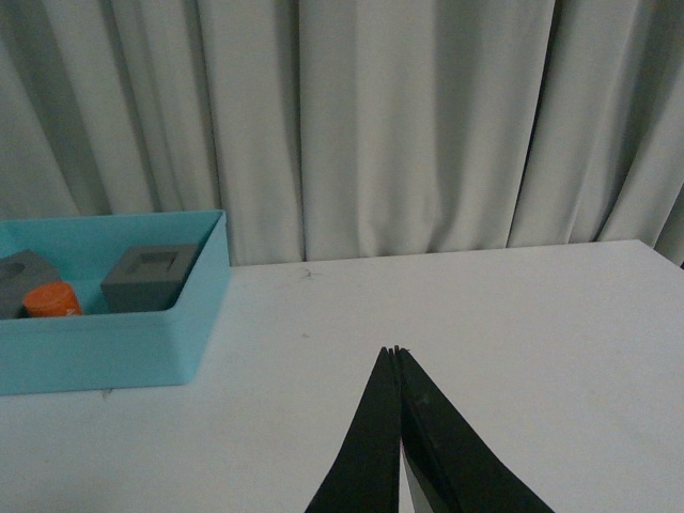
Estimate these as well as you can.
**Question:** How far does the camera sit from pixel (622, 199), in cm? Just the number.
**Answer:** 65.1

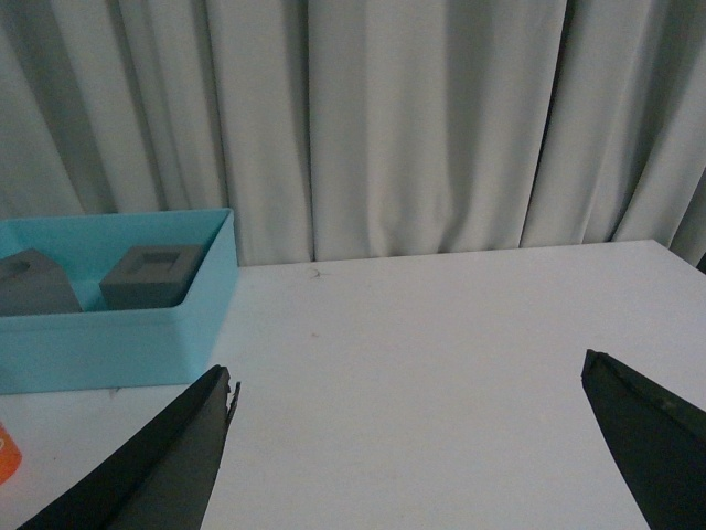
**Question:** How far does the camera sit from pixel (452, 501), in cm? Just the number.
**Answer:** 34.7

